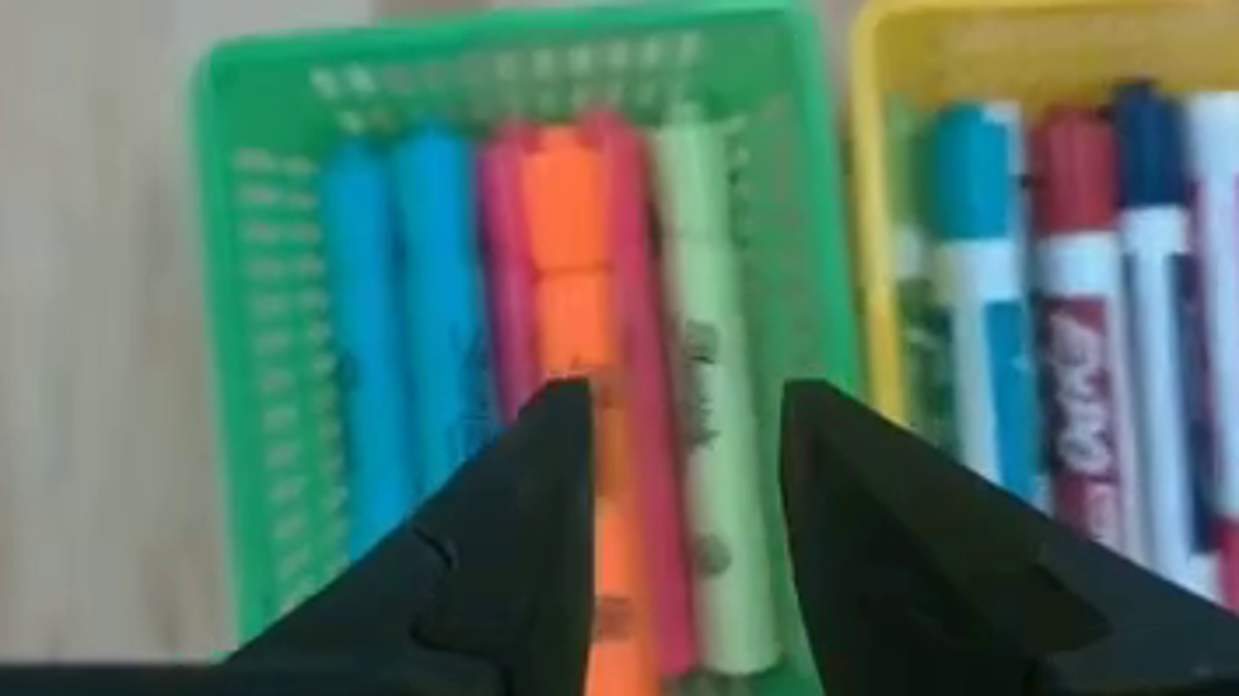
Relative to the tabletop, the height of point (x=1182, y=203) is 0.7 inches.
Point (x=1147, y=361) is 0.9 inches above the tabletop.
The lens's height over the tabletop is 10.2 inches.
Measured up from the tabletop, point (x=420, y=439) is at 0.8 inches.
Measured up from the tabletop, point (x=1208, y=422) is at 0.8 inches.
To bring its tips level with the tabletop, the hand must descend 5.9 inches.
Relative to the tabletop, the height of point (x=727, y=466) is 0.8 inches.
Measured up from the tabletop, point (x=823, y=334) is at 2.2 inches.
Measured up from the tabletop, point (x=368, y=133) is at 0.8 inches.
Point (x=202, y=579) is 0.0 inches above the tabletop.
